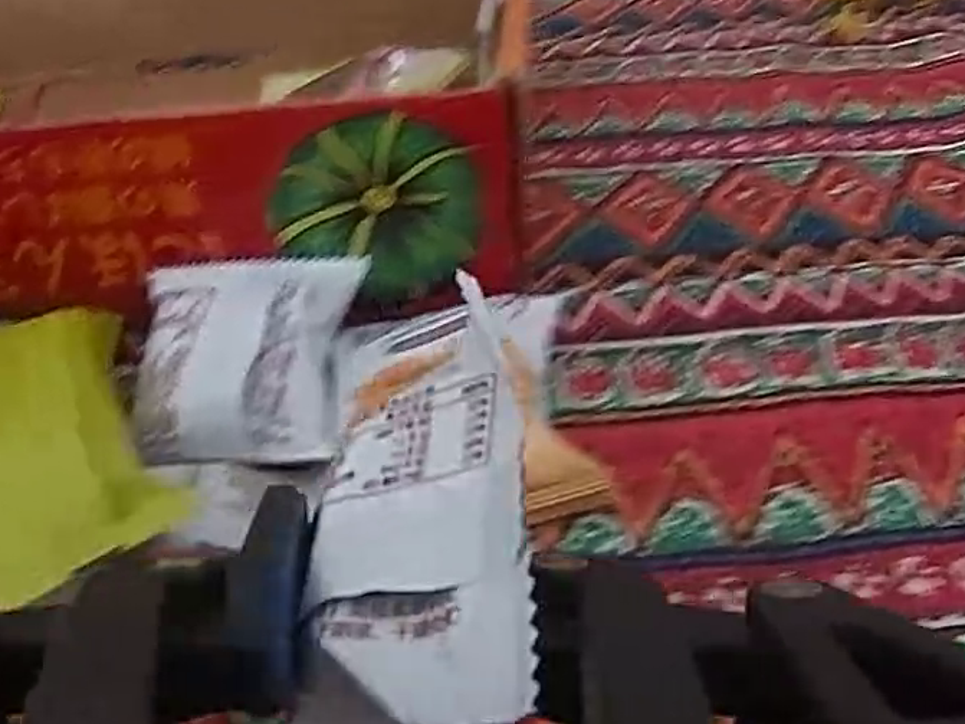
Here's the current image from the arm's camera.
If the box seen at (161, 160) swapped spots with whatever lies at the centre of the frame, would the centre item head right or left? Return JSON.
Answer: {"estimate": "left"}
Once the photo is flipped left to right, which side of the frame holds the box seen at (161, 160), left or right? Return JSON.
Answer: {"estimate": "right"}
